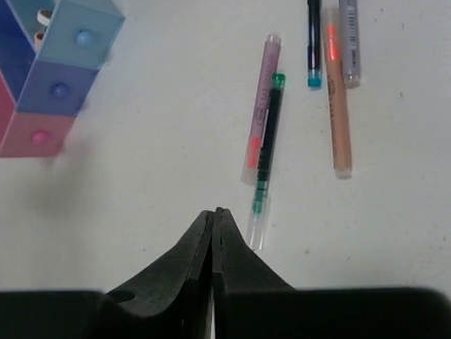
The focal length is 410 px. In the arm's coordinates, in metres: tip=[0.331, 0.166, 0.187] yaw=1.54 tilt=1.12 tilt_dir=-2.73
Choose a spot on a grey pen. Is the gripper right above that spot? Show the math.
Grey pen: pixel (350, 43)
Where the gripper would land: (381, 207)
Gap right in the image ≈ -0.011 m
Gap up in the image ≈ 0.110 m
Image right, in the arm's axes = (cos(yaw), sin(yaw)) = (cos(1.54), sin(1.54)) = (0.031, 1.000)
Image up, in the arm's axes = (-sin(yaw), cos(yaw)) = (-1.000, 0.031)
Move = gap right · image right + gap up · image up = -0.011 · (0.031, 1.000) + 0.110 · (-1.000, 0.031) = (-0.110, -0.008) m
Target = tip + move = (0.331, 0.166) + (-0.110, -0.008) = (0.221, 0.158) m
Length of the move = √((-0.110)² + (-0.008)²) = 0.110 m
Lined up (within 0.02 m)? 0.110 ≥ 0.02, so no
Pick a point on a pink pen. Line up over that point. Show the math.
Pink pen: pixel (273, 43)
Where the gripper would land: (381, 207)
Gap right in the image ≈ -0.076 m
Gap up in the image ≈ 0.127 m
Image right, in the arm's axes = (cos(yaw), sin(yaw)) = (cos(1.54), sin(1.54)) = (0.031, 1.000)
Image up, in the arm's axes = (-sin(yaw), cos(yaw)) = (-1.000, 0.031)
Move = gap right · image right + gap up · image up = -0.076 · (0.031, 1.000) + 0.127 · (-1.000, 0.031) = (-0.129, -0.072) m
Target = tip + move = (0.331, 0.166) + (-0.129, -0.072) = (0.202, 0.094) m
Length of the move = √((-0.129)² + (-0.072)²) = 0.148 m
Lined up before moving (within 0.02 m)? 0.148 ≥ 0.02, so no
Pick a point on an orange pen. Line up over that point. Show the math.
Orange pen: pixel (342, 147)
Where the gripper would land: (381, 207)
Gap right in the image ≈ -0.022 m
Gap up in the image ≈ 0.040 m
Image right, in the arm's axes = (cos(yaw), sin(yaw)) = (cos(1.54), sin(1.54)) = (0.031, 1.000)
Image up, in the arm's axes = (-sin(yaw), cos(yaw)) = (-1.000, 0.031)
Move = gap right · image right + gap up · image up = -0.022 · (0.031, 1.000) + 0.040 · (-1.000, 0.031) = (-0.041, -0.021) m
Target = tip + move = (0.331, 0.166) + (-0.041, -0.021) = (0.290, 0.145) m
Length of the move = √((-0.041)² + (-0.021)²) = 0.046 m
Lined up before moving (within 0.02 m)? 0.046 ≥ 0.02, so no
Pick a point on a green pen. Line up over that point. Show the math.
Green pen: pixel (259, 204)
Where the gripper would land: (381, 207)
Gap right in the image ≈ -0.097 m
Gap up in the image ≈ 0.001 m
Image right, in the arm's axes = (cos(yaw), sin(yaw)) = (cos(1.54), sin(1.54)) = (0.031, 1.000)
Image up, in the arm's axes = (-sin(yaw), cos(yaw)) = (-1.000, 0.031)
Move = gap right · image right + gap up · image up = -0.097 · (0.031, 1.000) + 0.001 · (-1.000, 0.031) = (-0.004, -0.097) m
Target = tip + move = (0.331, 0.166) + (-0.004, -0.097) = (0.327, 0.069) m
Length of the move = √((-0.004)² + (-0.097)²) = 0.097 m
Lined up before moving (within 0.02 m)? 0.097 ≥ 0.02, so no
